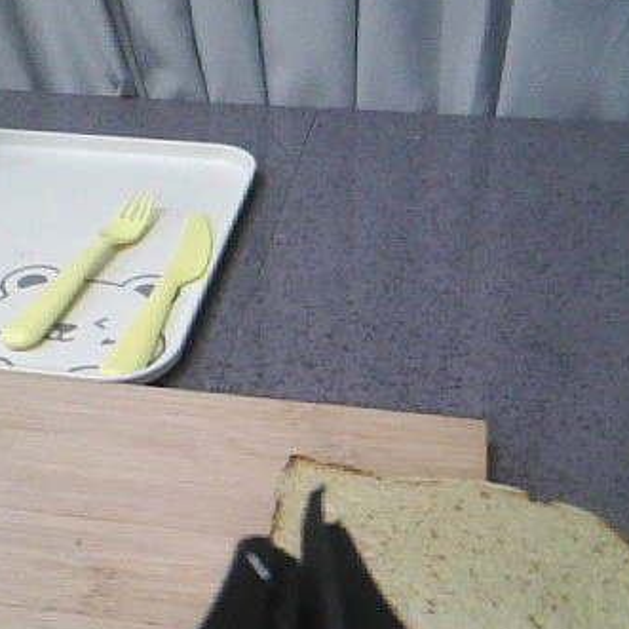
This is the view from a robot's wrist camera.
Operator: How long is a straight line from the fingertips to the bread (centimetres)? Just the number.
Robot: 23.2
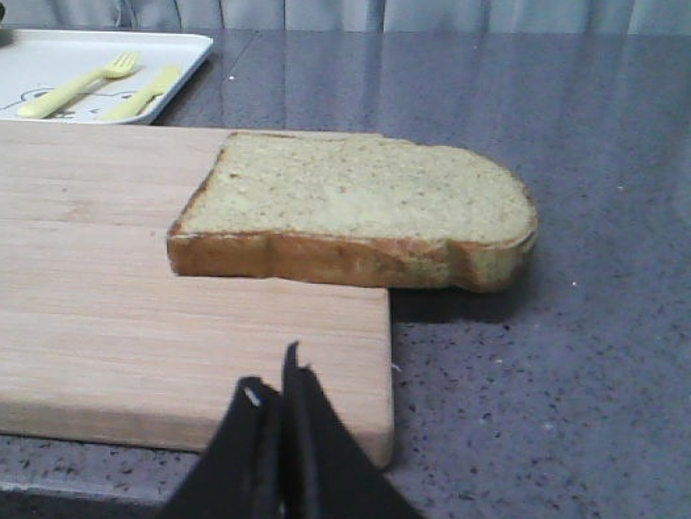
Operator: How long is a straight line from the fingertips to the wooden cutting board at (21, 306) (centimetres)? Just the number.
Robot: 15.1
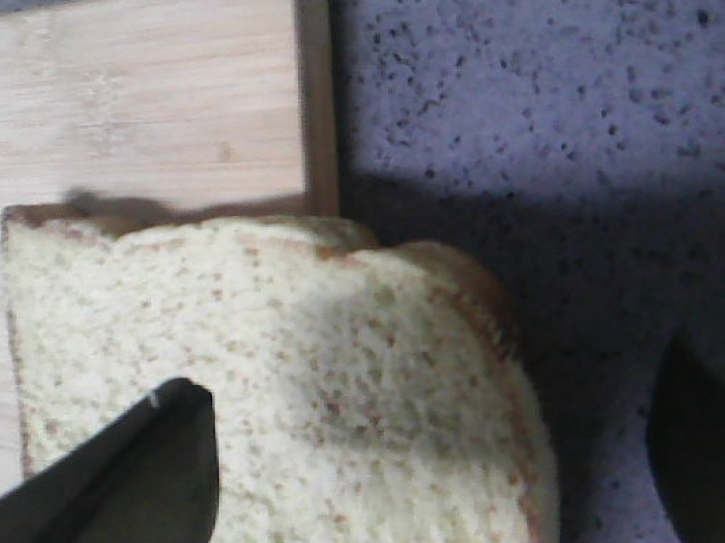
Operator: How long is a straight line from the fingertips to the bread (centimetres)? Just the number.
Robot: 3.6
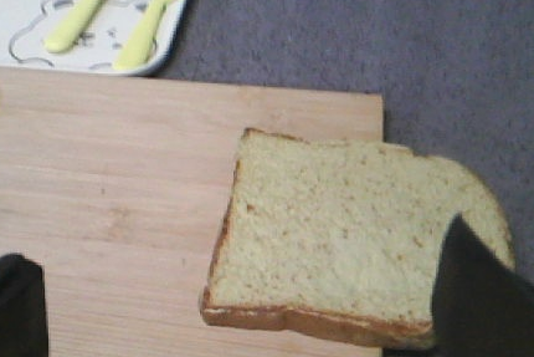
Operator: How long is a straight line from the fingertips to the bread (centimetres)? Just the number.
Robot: 20.4
